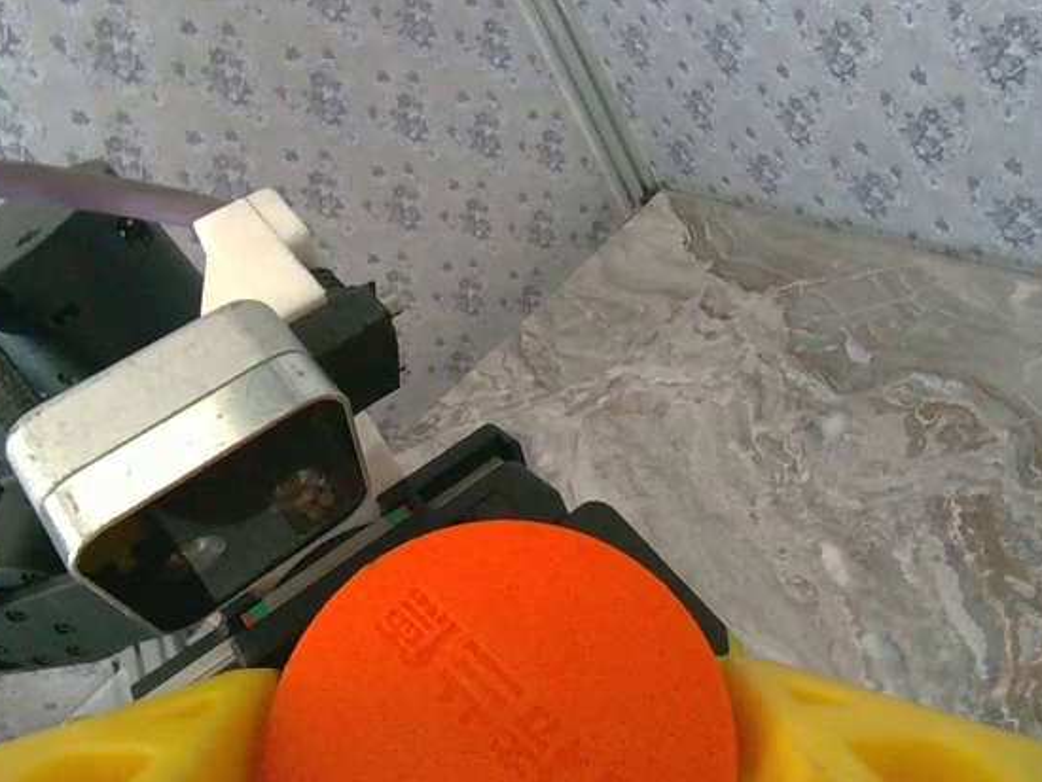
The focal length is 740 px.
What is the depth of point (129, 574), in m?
0.101
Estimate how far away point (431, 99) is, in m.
0.735
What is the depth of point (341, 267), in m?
0.758
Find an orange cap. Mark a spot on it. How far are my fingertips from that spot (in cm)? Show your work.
Where the fingertips would meet: pixel (499, 699), depth ≈ 9.3 cm
Orange cap: pixel (503, 701), depth ≈ 7.5 cm
Ahead = object depth - fingertip depth = 7.5 - 9.3 = -1.8 cm
Right of the fingertips ≈ 0.0 cm
Down from the fingertips ≈ -0.7 cm
Distance = sqrt(ahead^2 + right^2 + down^2) = sqrt((-1.8)^2 + 0.0^2 + (-0.7)^2) = 1.9 cm
